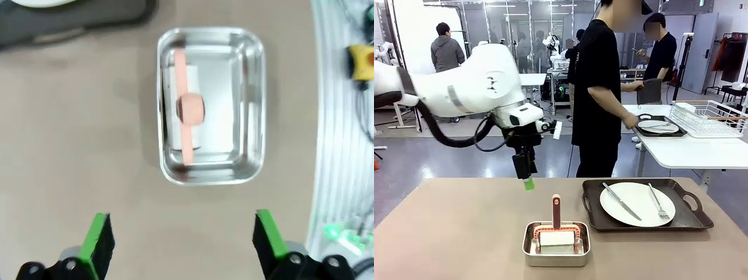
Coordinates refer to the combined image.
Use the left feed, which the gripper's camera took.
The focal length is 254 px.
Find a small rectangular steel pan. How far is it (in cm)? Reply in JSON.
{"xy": [211, 178], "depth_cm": 31.1}
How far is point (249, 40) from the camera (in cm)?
28.5
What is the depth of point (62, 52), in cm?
32.1
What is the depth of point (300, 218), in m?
0.386
